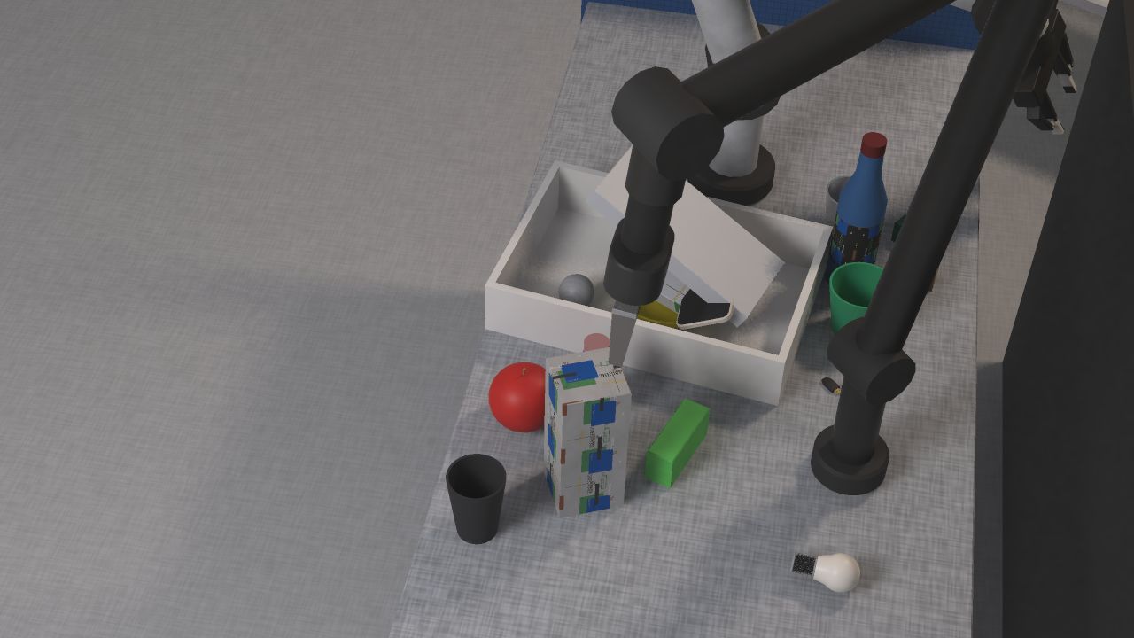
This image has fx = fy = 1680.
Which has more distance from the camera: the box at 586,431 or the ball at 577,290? the ball
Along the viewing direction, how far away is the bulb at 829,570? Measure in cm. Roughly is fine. ~182cm
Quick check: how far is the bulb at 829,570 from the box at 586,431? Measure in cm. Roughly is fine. ~30cm
